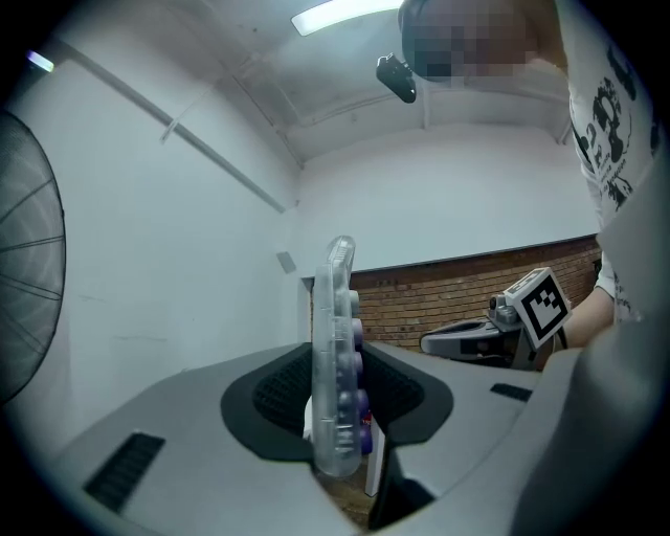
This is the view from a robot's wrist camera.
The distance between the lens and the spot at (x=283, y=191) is 69.6 in.
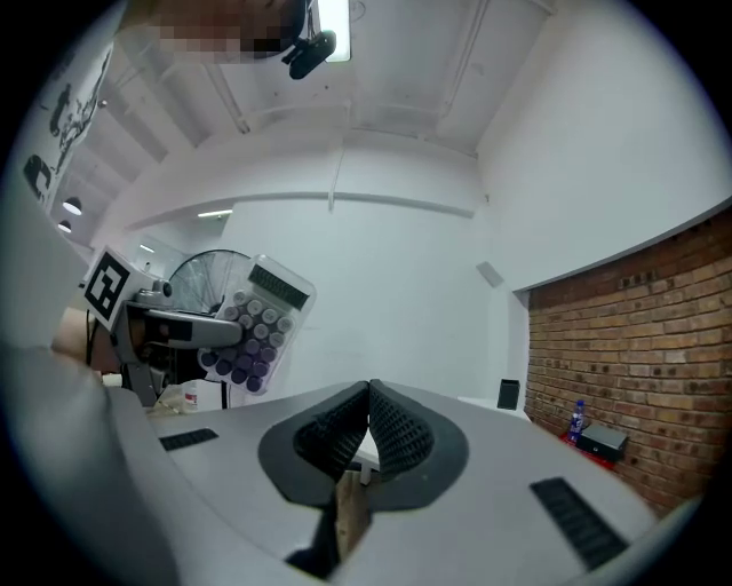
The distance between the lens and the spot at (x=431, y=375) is 47.9 in.
